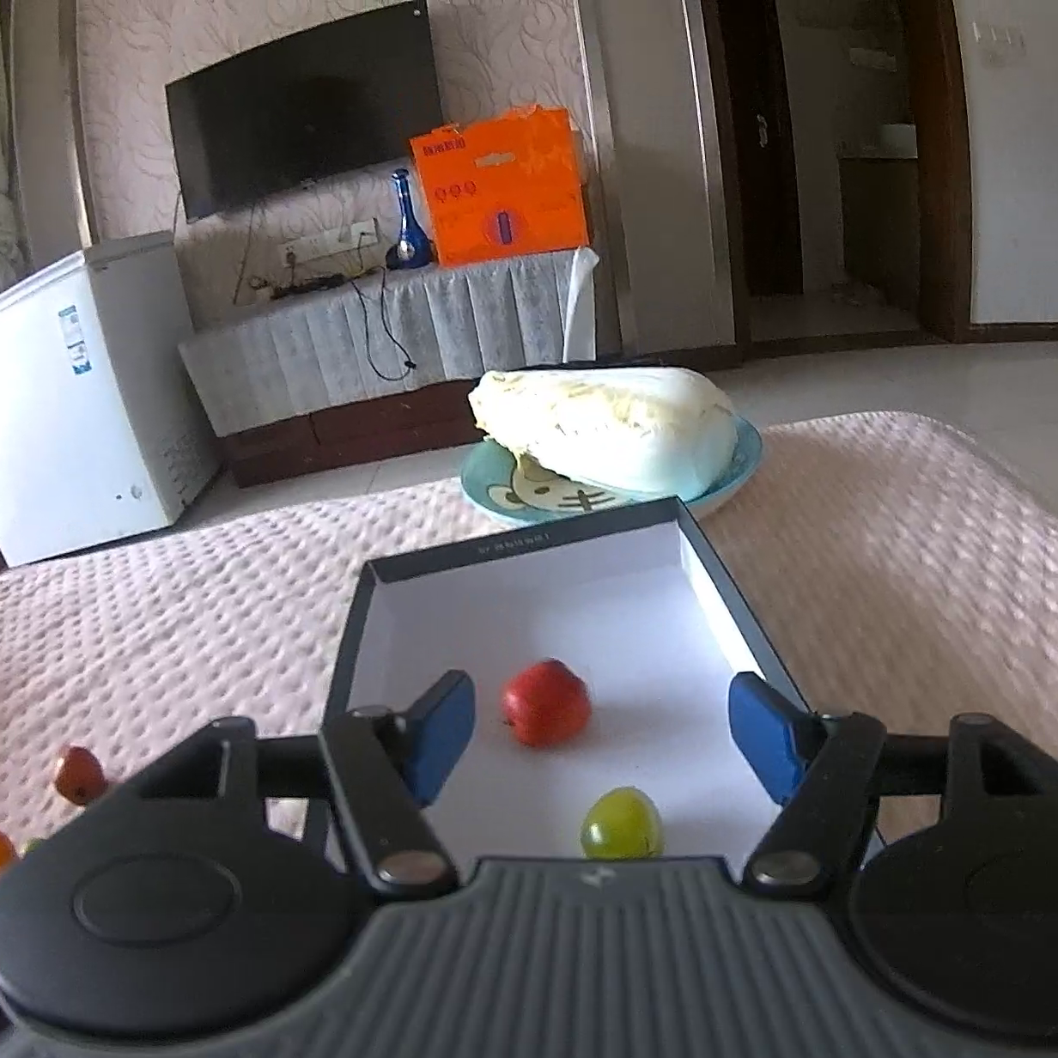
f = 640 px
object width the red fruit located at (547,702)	0.036 m
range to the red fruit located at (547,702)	0.245 m
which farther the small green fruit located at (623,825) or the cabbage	the cabbage
